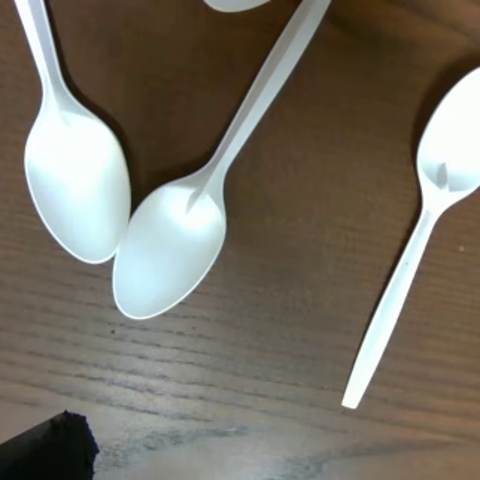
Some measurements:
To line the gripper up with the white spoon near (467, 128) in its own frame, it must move 0.033 m up.
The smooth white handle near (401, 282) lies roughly 0.145 m from the fingertips.
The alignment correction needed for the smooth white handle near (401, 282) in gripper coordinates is 0.042 m right and 0.036 m down.
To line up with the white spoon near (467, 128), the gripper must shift right.
